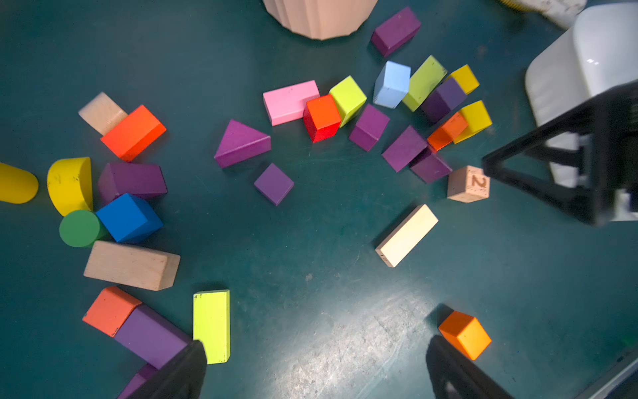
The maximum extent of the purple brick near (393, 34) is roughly 6.1 centimeters.
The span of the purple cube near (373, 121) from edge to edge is 2.9 centimeters.
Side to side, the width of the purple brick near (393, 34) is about 3.3 centimeters.
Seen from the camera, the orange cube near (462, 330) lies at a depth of 23.0 centimeters.
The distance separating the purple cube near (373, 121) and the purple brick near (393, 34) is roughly 11.8 centimeters.
